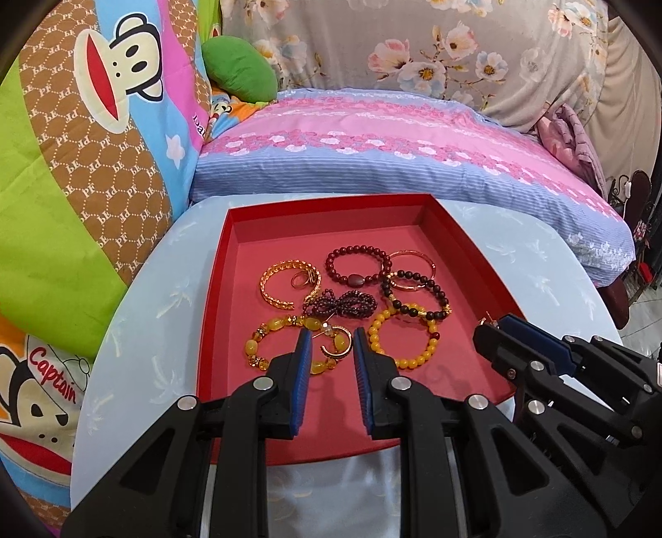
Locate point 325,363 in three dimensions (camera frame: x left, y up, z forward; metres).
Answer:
(0.005, -0.072, 0.185)

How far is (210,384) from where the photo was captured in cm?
14.3

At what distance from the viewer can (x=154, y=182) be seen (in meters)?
0.275

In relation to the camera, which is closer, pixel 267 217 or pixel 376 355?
pixel 376 355

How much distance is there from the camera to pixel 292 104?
0.732 metres

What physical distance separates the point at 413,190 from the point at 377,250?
0.198m

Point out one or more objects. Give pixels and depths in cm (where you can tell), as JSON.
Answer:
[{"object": "gold hoop earring", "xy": [339, 346]}, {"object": "red tray", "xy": [215, 306], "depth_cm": 18.5}, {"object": "cartoon monkey quilt", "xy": [83, 166]}, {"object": "gold cuff", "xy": [286, 286], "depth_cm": 24.5}]

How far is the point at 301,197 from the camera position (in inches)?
14.25

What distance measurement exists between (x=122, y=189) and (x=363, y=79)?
41.49 inches

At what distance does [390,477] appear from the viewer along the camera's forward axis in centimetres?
12.7

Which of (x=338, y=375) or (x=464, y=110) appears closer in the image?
(x=338, y=375)

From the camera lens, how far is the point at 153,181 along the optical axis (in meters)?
0.272

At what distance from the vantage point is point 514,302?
0.167 metres

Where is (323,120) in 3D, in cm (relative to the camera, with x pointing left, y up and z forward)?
(2.0, 37.0, 55.8)

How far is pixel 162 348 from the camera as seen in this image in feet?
0.619

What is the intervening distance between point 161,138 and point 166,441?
0.391m

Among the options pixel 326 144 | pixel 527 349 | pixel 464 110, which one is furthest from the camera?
pixel 464 110

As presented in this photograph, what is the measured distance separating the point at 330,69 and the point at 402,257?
101.4 centimetres
